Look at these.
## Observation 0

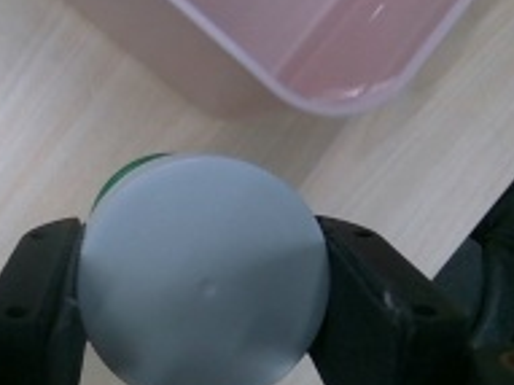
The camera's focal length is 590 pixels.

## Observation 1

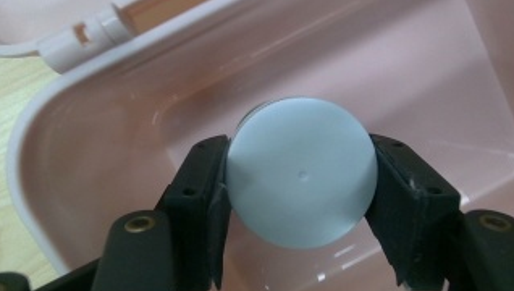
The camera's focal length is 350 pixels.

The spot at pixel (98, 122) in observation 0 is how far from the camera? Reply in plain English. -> Its depth is about 0.265 m.
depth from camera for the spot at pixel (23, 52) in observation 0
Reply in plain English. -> I'd say 0.253 m.
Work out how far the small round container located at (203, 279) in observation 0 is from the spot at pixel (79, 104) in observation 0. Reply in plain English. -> My estimate is 0.195 m.
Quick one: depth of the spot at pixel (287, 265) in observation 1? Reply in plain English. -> Close to 0.226 m.
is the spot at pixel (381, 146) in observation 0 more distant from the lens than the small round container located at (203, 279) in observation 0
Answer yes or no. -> Yes
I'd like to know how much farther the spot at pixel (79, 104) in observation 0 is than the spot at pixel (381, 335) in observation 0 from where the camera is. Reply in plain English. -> I'd say 0.182 m.
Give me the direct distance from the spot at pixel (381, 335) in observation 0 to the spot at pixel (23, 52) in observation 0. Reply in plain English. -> Somewhere around 0.227 m.
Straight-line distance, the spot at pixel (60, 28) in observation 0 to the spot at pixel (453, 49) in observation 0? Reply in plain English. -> roughly 0.191 m
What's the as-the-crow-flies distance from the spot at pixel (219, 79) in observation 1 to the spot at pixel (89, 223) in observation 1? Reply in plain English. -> About 0.120 m.
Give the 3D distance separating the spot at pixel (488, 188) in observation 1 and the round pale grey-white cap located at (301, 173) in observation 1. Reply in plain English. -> 0.194 m
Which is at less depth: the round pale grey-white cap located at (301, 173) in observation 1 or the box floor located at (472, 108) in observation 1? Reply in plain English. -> The round pale grey-white cap is nearer.
